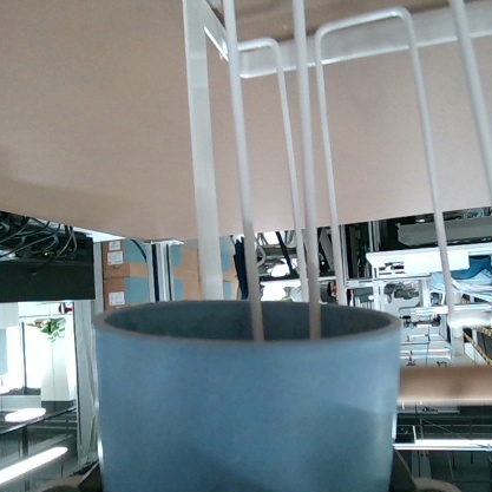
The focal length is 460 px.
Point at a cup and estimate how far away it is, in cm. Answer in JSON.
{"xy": [247, 448], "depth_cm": 8.2}
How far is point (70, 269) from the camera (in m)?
0.829
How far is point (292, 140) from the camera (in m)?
0.391
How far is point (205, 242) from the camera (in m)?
0.183
